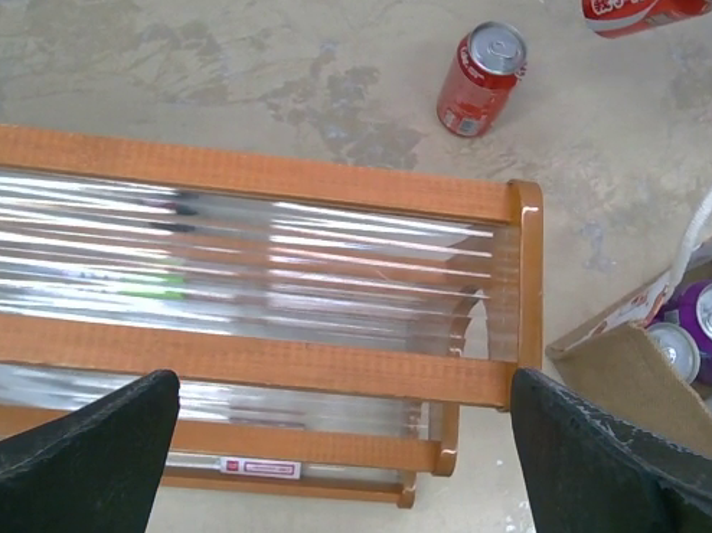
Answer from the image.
Which is more close to camera, the surface at (603, 283) or the surface at (644, 343)?
surface at (644, 343)
How much distance separates the camera from the surface at (362, 428) (inches)? Leave out the unit.
14.6
What is the depth value of the surface at (440, 345) (inches)? Leave out the unit.
10.2
Compute the depth of the surface at (355, 226) in camera coordinates. Measure in inches. Leave out the unit.
10.3
is the camera less than 20 in away from the surface at (362, 386)
Return a boolean.
True
Please give distance of the surface at (362, 428) from the surface at (440, 345). Measure in inches. Leave out the unit.
5.3
